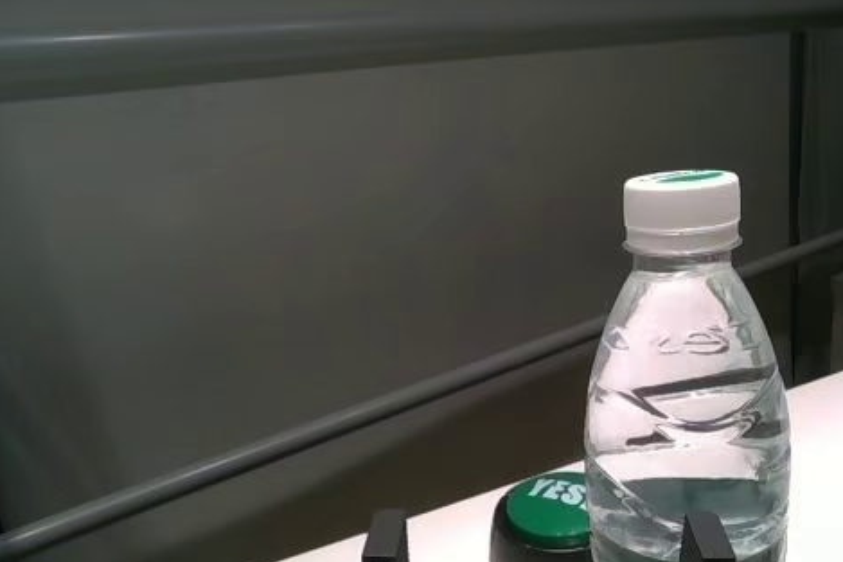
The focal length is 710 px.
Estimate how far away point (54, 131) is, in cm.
67.3
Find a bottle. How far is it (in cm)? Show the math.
Pixel: (689, 431)
Endpoints: (585, 428), (789, 428)
Apparent size = 789 - 585 = 204 px
True size ≈ 5.9 cm
Depth = focal length * true size / apparent size = 710 * 5.9 / 204 = 20.5 cm
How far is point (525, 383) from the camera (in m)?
1.07
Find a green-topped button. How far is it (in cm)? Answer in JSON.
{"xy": [549, 530], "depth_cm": 36.9}
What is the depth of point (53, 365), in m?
0.72
